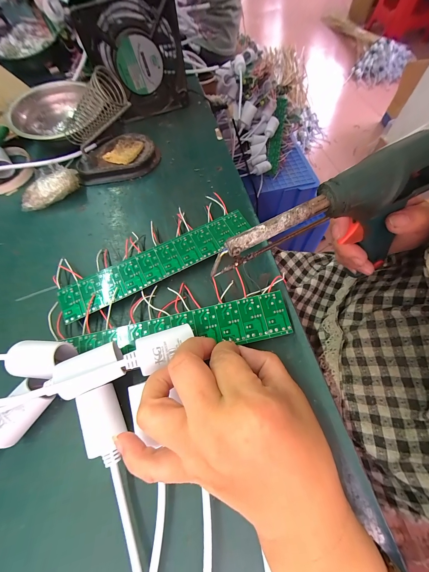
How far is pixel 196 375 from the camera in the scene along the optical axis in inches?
5.01

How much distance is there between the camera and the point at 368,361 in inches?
9.28

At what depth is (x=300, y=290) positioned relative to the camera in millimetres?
305

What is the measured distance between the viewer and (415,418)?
0.677 feet

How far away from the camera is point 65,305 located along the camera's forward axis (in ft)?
0.702

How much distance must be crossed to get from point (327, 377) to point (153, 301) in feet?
0.666

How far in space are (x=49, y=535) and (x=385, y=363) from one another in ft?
1.010

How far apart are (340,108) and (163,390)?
254.6 centimetres

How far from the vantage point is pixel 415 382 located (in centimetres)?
21.1

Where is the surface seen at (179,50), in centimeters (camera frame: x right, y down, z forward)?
(-4.4, -30.2, 29.2)

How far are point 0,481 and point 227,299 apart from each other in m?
0.224

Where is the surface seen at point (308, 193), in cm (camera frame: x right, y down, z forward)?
(30.2, -29.6, 73.3)

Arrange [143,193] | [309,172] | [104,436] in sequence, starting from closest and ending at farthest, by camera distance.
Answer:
[104,436]
[143,193]
[309,172]

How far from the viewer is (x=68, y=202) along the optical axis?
0.967 ft

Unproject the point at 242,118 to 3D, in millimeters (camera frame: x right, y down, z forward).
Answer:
(78, -465, 631)

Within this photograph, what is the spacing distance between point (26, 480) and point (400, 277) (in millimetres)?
383

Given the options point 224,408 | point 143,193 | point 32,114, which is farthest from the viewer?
point 32,114

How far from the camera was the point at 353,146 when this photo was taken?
1.567m

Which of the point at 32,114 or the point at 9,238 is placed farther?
the point at 32,114

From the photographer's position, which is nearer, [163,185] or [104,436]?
[104,436]

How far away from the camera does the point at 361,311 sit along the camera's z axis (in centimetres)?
26.2

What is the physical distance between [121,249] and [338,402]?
0.929 ft

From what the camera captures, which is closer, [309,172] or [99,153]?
[99,153]
